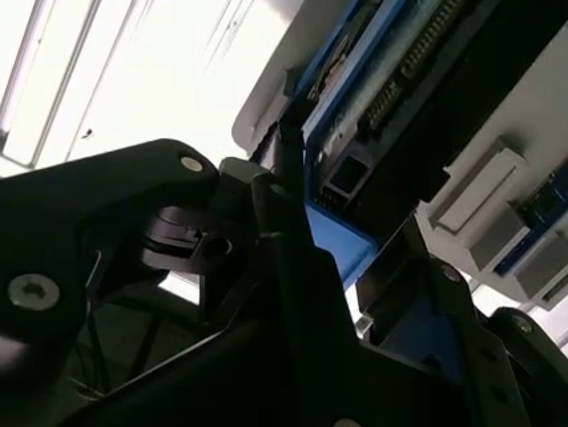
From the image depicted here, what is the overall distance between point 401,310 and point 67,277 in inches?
2.99

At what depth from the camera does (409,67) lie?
117 mm

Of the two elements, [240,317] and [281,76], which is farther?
[281,76]

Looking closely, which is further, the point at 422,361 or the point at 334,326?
the point at 422,361

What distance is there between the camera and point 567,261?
0.28 metres

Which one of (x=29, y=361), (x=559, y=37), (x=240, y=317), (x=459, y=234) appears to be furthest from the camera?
(x=459, y=234)

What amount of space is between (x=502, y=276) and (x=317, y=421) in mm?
238

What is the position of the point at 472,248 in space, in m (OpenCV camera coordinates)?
(0.105, 0.019, 0.291)

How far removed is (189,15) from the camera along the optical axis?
25.3 cm

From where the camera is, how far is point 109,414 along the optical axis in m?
0.06

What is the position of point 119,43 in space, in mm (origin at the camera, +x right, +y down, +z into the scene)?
(-81, -84, 261)

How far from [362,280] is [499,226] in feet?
0.56

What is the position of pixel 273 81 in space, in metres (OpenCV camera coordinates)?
(-0.005, -0.064, 0.258)

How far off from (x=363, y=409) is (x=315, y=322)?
0.050 feet

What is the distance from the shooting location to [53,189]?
8.5 cm

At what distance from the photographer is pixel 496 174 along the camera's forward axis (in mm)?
265

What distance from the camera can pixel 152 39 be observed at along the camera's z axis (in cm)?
26.0

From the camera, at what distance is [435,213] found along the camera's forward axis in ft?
0.93

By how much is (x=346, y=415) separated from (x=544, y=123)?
238 mm

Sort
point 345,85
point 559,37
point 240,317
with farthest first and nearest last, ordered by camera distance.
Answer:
point 559,37 > point 345,85 > point 240,317

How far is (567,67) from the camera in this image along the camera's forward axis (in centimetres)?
24.4

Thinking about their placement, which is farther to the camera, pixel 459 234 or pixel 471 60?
pixel 459 234

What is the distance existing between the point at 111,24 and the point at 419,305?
8.44 inches
